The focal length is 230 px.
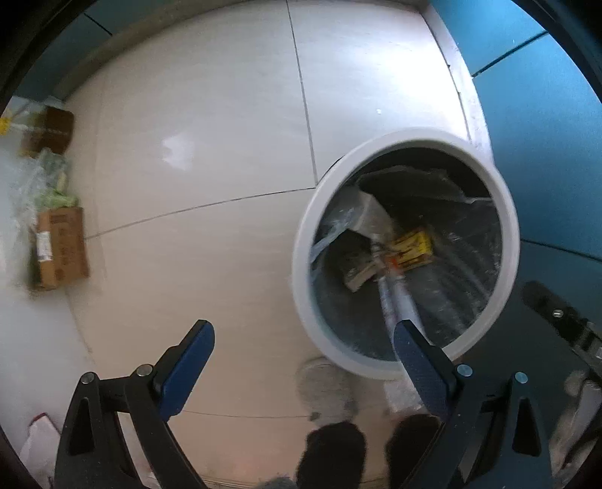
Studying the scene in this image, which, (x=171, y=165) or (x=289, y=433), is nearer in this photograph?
(x=171, y=165)

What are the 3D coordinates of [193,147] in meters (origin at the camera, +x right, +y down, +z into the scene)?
(-0.181, -0.181, 0.324)

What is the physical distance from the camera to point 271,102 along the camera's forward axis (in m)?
0.314

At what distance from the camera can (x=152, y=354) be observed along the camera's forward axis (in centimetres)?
38.6

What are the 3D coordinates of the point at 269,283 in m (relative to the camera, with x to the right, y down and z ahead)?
(-0.051, 0.045, 0.364)

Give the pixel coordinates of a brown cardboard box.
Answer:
[61,248]

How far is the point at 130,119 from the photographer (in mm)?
307

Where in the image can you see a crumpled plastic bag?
[44, 184]

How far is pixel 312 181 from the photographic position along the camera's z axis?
33.7 centimetres

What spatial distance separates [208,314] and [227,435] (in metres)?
0.325

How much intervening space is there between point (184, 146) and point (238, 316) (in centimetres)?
30.9

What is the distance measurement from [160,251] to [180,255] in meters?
0.043

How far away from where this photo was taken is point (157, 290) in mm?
367

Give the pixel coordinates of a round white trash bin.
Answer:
(301, 263)

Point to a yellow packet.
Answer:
(411, 248)

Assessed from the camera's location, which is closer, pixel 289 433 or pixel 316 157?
pixel 316 157

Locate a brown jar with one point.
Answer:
(49, 128)

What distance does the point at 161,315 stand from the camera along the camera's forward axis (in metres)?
0.375

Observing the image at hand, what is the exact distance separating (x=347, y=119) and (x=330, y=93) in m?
0.056

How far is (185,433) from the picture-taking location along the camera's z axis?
0.405m

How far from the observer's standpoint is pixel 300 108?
315 mm
